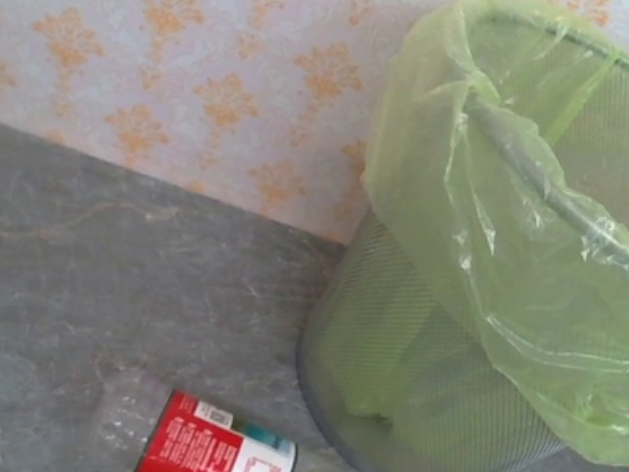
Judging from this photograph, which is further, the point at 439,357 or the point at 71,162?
the point at 71,162

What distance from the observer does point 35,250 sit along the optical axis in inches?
19.15

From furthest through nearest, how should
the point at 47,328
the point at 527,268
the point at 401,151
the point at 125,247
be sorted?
the point at 125,247 > the point at 47,328 > the point at 401,151 > the point at 527,268

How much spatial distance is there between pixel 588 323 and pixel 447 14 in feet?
0.600

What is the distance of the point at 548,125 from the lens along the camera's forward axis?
0.473 metres

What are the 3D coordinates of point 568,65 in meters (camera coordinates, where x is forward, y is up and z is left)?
(0.450, 0.117, -0.176)

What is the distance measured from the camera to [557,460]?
0.555 metres

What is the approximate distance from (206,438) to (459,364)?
16.0 centimetres

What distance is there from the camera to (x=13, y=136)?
56.4 centimetres

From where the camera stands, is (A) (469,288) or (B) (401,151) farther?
(B) (401,151)

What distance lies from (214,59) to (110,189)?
0.151m

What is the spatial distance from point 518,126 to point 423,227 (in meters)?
0.070

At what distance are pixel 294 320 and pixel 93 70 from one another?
0.282 metres

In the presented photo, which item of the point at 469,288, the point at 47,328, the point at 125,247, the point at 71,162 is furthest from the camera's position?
the point at 71,162

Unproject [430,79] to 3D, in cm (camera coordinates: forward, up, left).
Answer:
(33.8, 8.2, -6.1)

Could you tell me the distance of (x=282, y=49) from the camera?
0.525m

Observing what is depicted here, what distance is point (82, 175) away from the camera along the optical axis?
22.24 inches

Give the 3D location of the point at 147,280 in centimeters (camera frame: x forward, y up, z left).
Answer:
(51.2, -3.8, 14.0)

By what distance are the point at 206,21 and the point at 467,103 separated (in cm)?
28.5

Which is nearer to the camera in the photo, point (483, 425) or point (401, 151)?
point (401, 151)

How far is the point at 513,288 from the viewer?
297 millimetres

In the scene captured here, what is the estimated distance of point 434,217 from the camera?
1.043 ft

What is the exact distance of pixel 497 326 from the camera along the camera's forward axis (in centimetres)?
31.3
